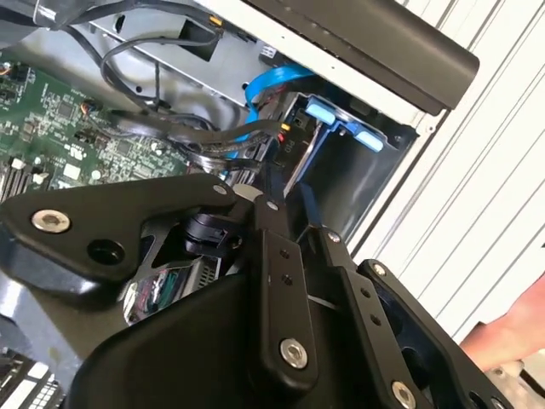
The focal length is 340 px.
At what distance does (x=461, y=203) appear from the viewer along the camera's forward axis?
36.6cm

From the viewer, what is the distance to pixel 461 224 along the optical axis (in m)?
0.37

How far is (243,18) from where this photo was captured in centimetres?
15.8

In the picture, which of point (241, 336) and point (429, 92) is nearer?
point (241, 336)

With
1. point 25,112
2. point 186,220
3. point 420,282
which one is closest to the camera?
point 186,220

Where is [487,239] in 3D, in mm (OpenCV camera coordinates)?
(247, 41, 382)

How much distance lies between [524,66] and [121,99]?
0.39m

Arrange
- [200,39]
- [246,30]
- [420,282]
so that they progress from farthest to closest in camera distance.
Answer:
[420,282], [200,39], [246,30]

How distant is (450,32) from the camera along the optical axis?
0.31m

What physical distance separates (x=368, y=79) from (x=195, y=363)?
0.505 feet

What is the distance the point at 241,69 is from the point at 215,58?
0.02 m

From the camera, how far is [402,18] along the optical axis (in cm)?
16.4

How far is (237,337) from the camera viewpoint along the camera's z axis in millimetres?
72

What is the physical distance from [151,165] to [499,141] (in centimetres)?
35.3

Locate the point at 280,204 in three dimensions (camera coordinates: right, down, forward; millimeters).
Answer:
(3, 0, 126)

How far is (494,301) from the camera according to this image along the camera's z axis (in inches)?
16.32

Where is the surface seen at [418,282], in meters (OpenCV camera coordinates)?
(0.175, 0.094, 0.398)

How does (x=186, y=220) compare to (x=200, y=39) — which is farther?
(x=200, y=39)

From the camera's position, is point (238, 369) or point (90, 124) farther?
point (90, 124)

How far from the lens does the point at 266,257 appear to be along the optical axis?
0.289ft

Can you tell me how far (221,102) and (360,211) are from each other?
18.5 centimetres

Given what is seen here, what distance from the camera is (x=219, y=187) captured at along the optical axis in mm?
114

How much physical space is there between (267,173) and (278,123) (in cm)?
4.7
